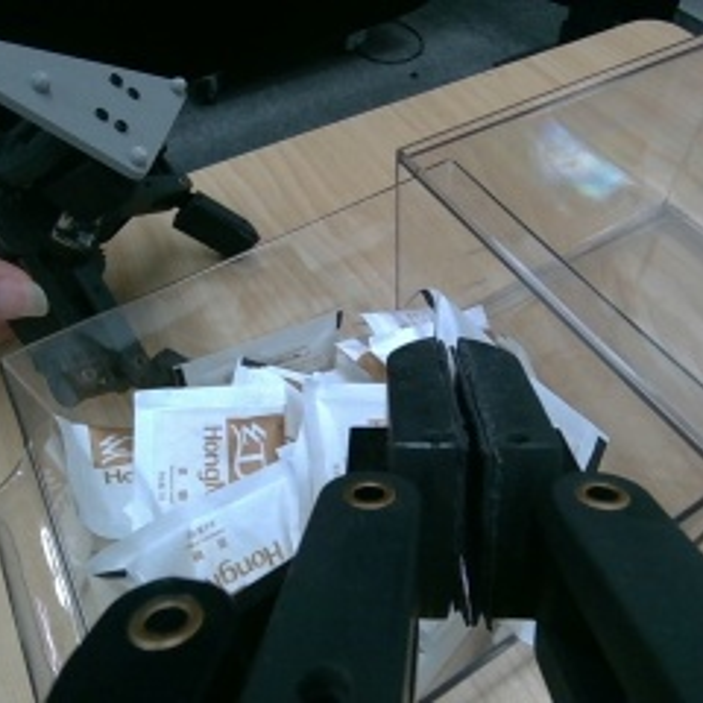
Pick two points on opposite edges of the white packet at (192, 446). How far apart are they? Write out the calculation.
Physical size ≈ 4.6 cm
Endpoints: (135, 449), (281, 443)
Apparent size = √((281 − 135)² + (449 − 443)²) = 146 px
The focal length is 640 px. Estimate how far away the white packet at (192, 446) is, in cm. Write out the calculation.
Depth = focal length × physical size ÷ apparent size = 640 × 4.6 ÷ 146 = 20.2 cm
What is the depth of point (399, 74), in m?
1.616
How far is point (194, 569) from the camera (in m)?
0.180
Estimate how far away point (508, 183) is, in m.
0.277
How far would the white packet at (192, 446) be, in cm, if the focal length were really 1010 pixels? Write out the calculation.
Depth = focal length × physical size ÷ apparent size = 1010 × 4.6 ÷ 146 = 31.8 cm
